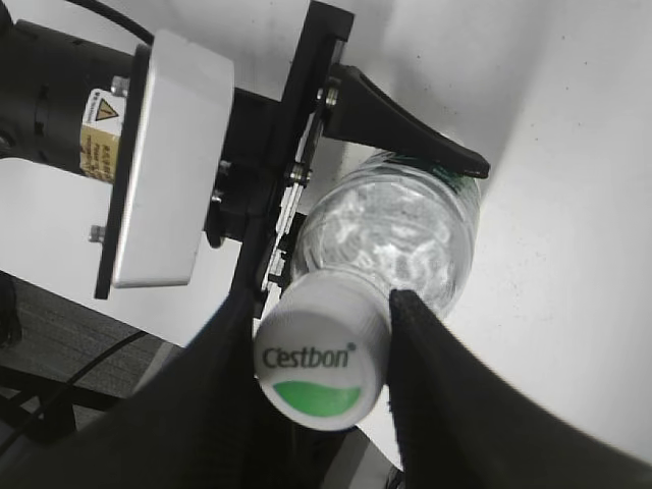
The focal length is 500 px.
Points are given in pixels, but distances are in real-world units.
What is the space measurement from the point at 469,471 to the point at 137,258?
0.359ft

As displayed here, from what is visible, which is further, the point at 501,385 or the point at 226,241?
the point at 226,241

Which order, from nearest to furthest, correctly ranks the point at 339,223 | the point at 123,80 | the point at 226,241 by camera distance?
the point at 123,80 → the point at 339,223 → the point at 226,241

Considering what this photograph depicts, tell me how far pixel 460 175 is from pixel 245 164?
0.088 m

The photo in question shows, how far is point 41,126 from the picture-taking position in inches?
7.49

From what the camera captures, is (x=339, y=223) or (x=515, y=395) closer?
(x=515, y=395)

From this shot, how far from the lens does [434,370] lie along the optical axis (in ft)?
0.272

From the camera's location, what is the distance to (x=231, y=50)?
27.4 cm

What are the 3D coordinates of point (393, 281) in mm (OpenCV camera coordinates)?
(20, 17, 154)

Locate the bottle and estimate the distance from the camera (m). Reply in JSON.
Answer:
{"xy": [391, 238], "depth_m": 0.157}

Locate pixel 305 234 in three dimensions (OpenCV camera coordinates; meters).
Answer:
(-0.008, 0.003, 0.175)

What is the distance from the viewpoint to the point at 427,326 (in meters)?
0.098

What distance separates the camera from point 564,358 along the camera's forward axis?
0.887 ft

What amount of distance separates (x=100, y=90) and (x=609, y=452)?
0.625 ft

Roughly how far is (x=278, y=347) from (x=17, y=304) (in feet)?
5.835

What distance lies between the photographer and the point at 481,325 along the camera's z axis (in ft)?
0.919

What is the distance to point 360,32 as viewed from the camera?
25.0 cm

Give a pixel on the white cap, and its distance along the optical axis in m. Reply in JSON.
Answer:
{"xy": [322, 364], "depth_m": 0.107}

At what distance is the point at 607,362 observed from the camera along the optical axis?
264 millimetres
